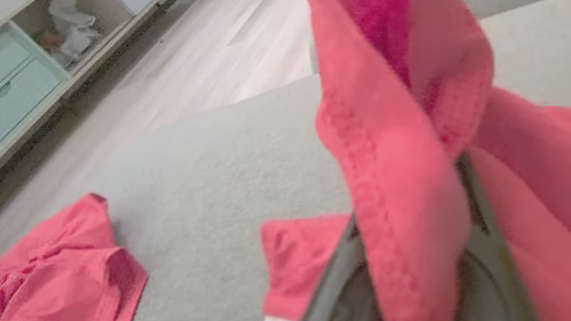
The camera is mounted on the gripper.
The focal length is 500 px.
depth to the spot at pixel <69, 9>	2703 millimetres
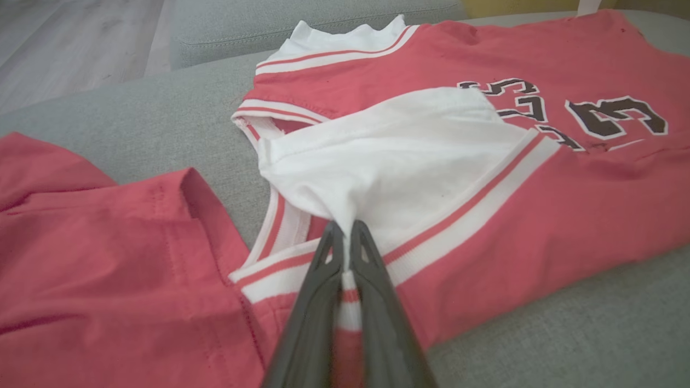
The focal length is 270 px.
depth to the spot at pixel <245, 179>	159 millimetres
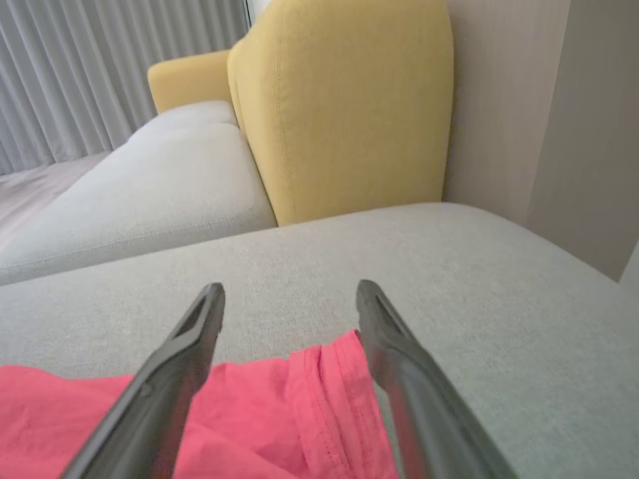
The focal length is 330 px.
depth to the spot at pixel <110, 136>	3248 millimetres
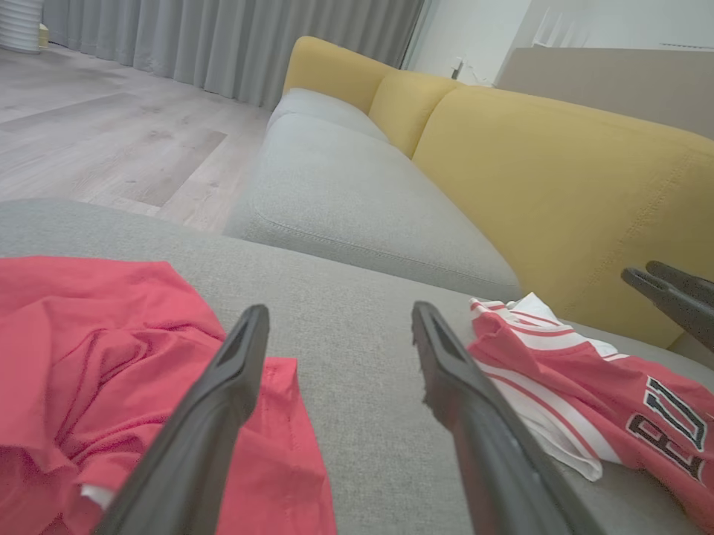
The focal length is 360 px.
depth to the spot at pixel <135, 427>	140 millimetres
